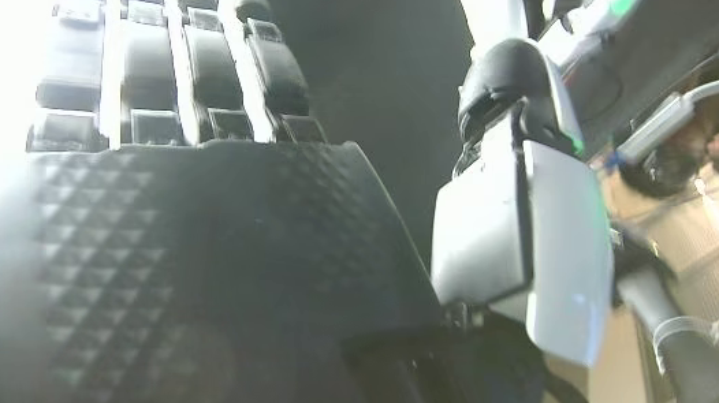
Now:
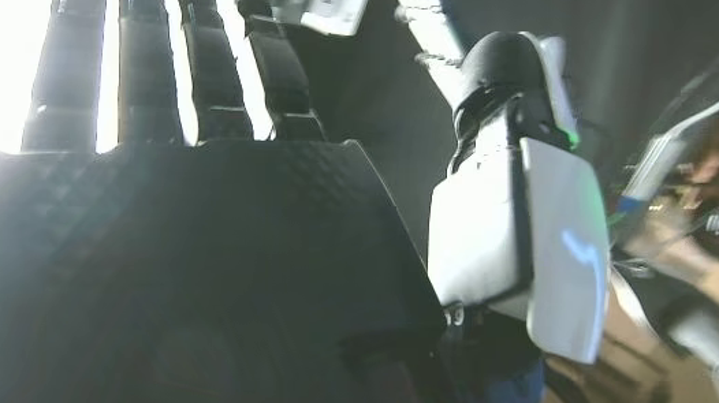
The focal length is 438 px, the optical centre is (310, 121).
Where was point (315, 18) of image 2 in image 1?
out of view
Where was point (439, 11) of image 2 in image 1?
out of view
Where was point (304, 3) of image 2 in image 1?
out of view
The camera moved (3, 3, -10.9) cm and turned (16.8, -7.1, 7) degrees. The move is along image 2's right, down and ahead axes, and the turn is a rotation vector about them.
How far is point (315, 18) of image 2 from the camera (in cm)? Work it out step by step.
Match in image 1: out of view, so can't triangulate
Depth: about 35.0 cm
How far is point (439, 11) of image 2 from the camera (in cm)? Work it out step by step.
Match in image 1: out of view, so can't triangulate
Depth: about 42.9 cm
